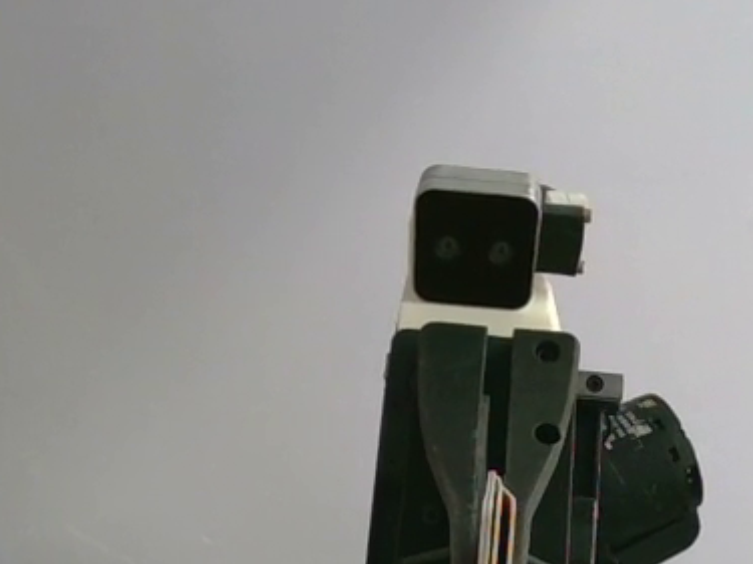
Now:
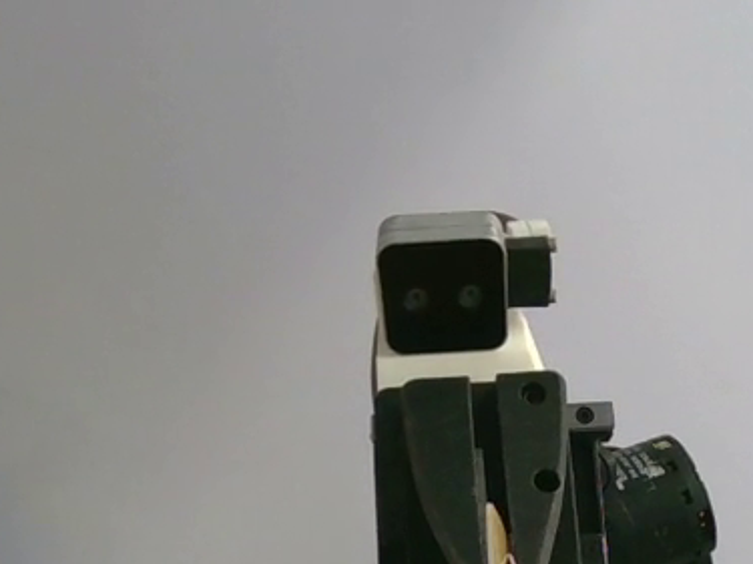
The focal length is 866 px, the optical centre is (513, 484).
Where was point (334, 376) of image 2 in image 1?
[280, 343]
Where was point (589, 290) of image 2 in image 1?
hidden
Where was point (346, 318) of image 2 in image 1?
[297, 286]
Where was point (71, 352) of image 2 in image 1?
[6, 293]
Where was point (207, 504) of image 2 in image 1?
[138, 463]
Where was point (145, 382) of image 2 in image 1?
[83, 331]
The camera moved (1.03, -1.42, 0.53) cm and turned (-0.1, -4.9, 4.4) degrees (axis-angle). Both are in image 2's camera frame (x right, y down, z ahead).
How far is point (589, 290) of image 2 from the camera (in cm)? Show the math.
Same point in image 1: hidden, so can't triangulate
Depth ≈ 74.6 cm
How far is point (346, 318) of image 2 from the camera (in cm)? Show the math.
Same point in image 1: (297, 286)
Lens distortion: small
Without the rotation = (297, 286) rotated by (0.1, 4.9, -4.4) degrees = (360, 302)
Disparity in y = 302 − 318 = -16 px
Pixels from centre = 302 − 484 = -182 px
Depth = (focal length × move down − pixels from centre × move ahead) / disparity = (866 × (-1.42) − (-182) × 0.53) / (-16) = (-1229.72 − (-96.46)) / (-16) = -1133.26 / (-16) = 70.8 cm
